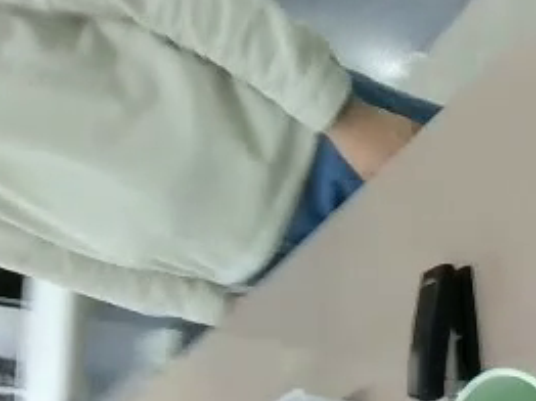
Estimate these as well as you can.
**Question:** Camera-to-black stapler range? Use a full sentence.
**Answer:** The estimated depth of the black stapler from the camera is 57.3 cm.

